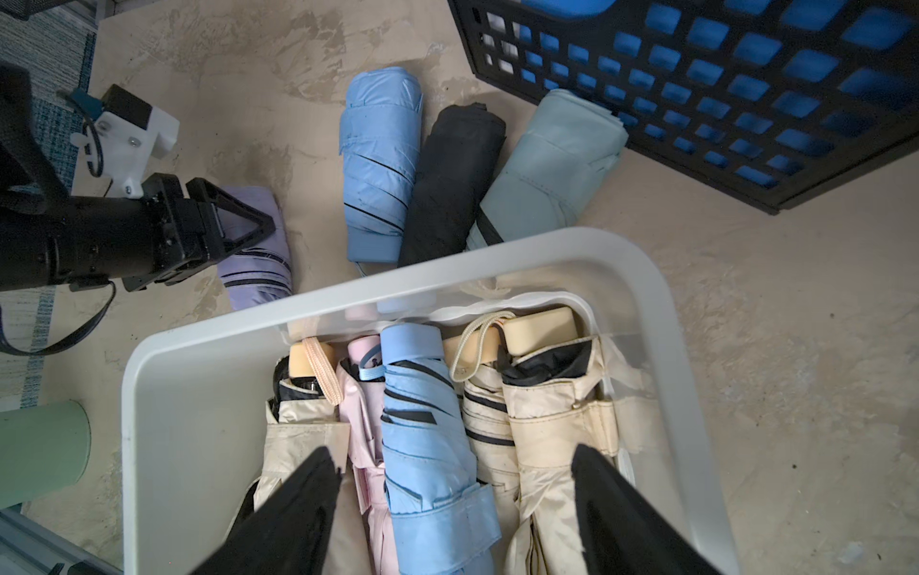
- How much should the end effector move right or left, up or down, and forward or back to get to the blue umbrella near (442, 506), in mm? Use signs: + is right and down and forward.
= [-8, +99, +50]
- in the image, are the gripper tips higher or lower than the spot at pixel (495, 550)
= Higher.
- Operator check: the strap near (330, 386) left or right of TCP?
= left
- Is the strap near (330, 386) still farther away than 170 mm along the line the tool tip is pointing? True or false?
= False.
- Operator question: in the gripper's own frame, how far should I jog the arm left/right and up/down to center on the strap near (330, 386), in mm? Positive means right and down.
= [-90, +77]
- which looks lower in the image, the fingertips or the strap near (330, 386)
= The fingertips.
